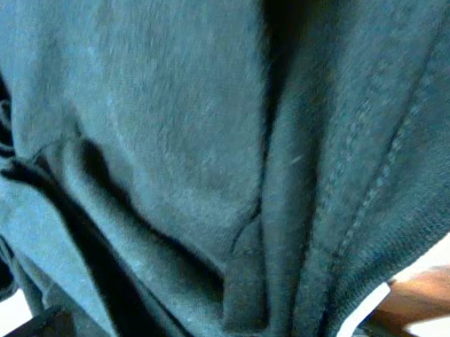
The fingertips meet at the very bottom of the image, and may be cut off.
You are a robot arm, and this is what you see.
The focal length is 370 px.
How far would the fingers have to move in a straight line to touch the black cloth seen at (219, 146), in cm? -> 4.6 cm
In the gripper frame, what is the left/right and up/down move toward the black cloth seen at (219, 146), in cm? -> right: 0.4 cm, up: 4.1 cm
